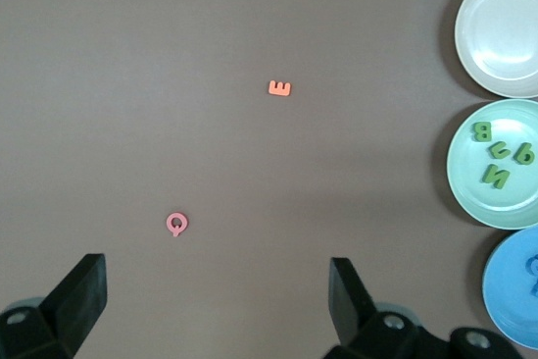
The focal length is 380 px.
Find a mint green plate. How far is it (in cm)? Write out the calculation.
Pixel: (501, 181)
Edge pixels: (499, 101), (499, 228)
Size in the image = 228 - 101 = 127 px
Actual size ~ 19.3 cm
Depth = focal length * actual size / size in the image = 380 * 19.3 / 127 = 57.7 cm
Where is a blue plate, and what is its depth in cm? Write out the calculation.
Pixel: (518, 270)
Edge pixels: (517, 231), (517, 342)
Size in the image = 342 - 231 = 111 px
Actual size ~ 16.9 cm
Depth = focal length * actual size / size in the image = 380 * 16.9 / 111 = 57.9 cm
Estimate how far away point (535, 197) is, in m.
0.584
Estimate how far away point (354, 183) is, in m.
0.602
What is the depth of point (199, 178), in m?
0.610
